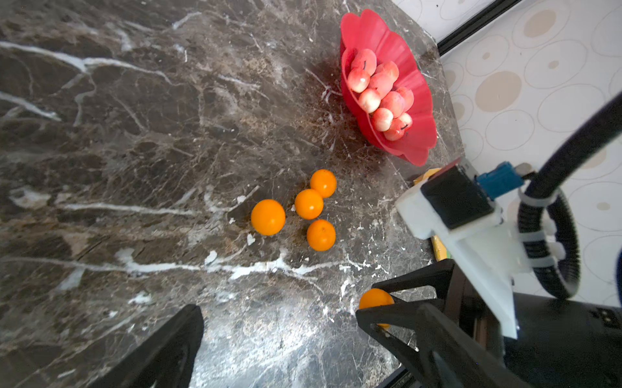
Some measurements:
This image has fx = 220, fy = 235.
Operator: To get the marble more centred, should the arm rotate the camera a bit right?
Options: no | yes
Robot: no
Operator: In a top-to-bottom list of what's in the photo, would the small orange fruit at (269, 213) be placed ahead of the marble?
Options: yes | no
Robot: no
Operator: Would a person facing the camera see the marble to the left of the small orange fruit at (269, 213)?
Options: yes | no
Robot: no
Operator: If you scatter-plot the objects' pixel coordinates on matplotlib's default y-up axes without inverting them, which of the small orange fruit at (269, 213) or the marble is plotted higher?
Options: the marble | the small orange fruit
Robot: the small orange fruit
